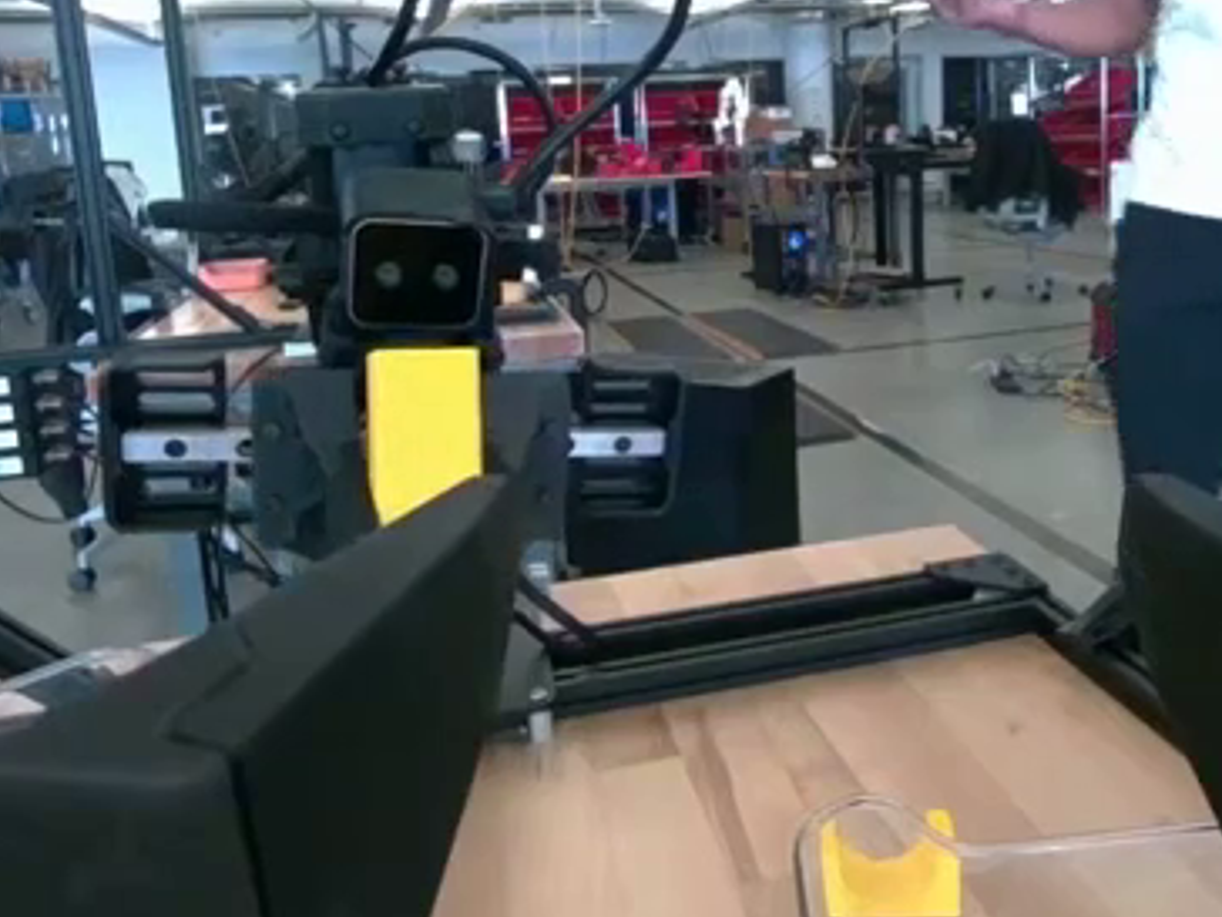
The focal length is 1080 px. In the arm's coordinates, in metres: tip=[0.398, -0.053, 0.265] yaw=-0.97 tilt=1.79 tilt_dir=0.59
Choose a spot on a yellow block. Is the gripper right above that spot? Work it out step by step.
Yellow block: pixel (884, 868)
Going straight down, the gripper lands: below the picture
Offset right in the picture ≈ 0.035 m
Offset up in the picture ≈ 0.304 m
Picture right, in the arm's axes = (cos(yaw), sin(yaw)) = (cos(-0.97), sin(-0.97)) = (0.565, -0.825)
Picture up, in the arm's axes = (-sin(yaw), cos(yaw)) = (0.825, 0.565)
Move = offset right × picture right + offset up × picture up = 0.035 × (0.565, -0.825) + 0.304 × (0.825, 0.565) = (0.271, 0.143) m
New position = tip + move = (0.398, -0.053) + (0.271, 0.143) = (0.669, 0.090) m
Distance to move = √(0.271² + 0.143²) = 0.306 m
Lined up (within 0.02 m)? 0.306 ≥ 0.02, so no
